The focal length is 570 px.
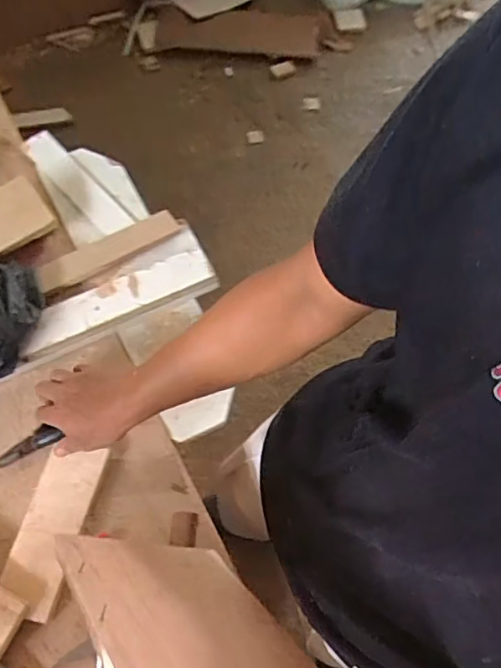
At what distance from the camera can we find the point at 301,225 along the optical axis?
180.5 centimetres

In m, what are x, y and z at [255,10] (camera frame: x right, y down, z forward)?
(0.019, -1.199, 2.327)

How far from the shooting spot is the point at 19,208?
0.81 m

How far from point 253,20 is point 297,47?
8.21 inches

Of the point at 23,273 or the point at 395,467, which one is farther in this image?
the point at 23,273

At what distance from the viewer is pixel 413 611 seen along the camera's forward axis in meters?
0.38

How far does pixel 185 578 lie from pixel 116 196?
0.60m

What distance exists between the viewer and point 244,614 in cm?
46.3

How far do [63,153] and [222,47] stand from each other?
4.871ft

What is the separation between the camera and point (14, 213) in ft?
2.65

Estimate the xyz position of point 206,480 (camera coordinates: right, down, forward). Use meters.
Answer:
(-0.116, 0.388, 1.448)

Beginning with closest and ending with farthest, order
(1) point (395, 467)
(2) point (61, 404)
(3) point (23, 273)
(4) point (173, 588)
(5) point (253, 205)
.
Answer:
(1) point (395, 467), (4) point (173, 588), (2) point (61, 404), (3) point (23, 273), (5) point (253, 205)

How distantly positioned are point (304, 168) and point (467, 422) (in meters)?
1.74

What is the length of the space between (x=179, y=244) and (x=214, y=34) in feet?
5.47

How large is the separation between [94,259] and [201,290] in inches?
6.01

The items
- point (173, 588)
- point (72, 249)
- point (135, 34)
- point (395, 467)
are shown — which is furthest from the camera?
point (135, 34)

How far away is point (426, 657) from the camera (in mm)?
391

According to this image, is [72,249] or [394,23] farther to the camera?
[394,23]

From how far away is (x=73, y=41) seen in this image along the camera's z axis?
212.8 centimetres

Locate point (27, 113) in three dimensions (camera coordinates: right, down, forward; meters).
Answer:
(-0.693, -0.671, 1.862)

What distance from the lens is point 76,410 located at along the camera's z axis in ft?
2.04

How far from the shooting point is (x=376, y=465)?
0.41m

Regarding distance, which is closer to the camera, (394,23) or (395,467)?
(395,467)
